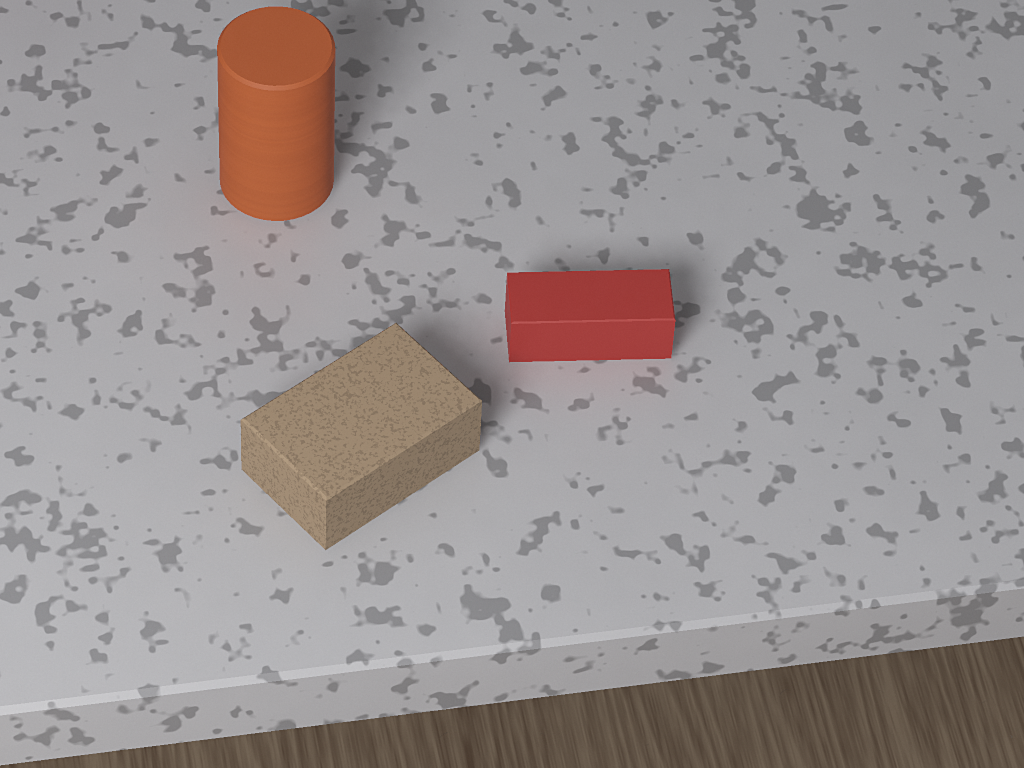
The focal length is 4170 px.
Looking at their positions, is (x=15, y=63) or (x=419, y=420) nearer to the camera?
(x=419, y=420)

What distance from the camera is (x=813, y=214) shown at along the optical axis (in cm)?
140.6

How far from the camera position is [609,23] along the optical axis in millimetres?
1461

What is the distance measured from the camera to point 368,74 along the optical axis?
1.44m

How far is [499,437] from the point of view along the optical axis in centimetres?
133.8

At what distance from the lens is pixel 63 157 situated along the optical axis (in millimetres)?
1409

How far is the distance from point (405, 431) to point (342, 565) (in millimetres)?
46

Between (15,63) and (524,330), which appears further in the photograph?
(15,63)

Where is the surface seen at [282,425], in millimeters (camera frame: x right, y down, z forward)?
(-72, 13, 1304)

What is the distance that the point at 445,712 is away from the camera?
2.11 m

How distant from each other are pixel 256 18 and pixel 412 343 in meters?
0.12

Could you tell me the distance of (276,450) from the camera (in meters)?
1.30

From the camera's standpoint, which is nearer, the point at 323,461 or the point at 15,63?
the point at 323,461

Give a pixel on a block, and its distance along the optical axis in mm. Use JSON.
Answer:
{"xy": [589, 315], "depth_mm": 1347}

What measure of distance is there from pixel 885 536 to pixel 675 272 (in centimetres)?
12.6

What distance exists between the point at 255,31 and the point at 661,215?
15.2 cm

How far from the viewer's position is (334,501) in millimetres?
1290

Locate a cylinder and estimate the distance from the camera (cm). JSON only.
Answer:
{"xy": [276, 113], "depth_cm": 135.3}

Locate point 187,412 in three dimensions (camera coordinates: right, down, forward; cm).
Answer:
(-10.4, 0.9, 134.0)
